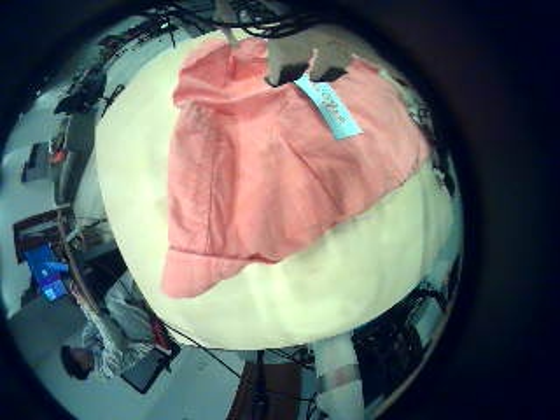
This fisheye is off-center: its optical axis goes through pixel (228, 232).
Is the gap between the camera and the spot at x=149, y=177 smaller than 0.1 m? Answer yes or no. no
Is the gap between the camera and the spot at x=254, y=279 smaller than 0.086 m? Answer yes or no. no
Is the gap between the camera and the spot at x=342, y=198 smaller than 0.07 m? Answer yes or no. no
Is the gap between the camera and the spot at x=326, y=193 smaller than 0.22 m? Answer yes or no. yes
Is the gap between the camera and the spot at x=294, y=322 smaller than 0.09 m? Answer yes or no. no
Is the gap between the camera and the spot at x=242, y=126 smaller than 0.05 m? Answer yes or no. no
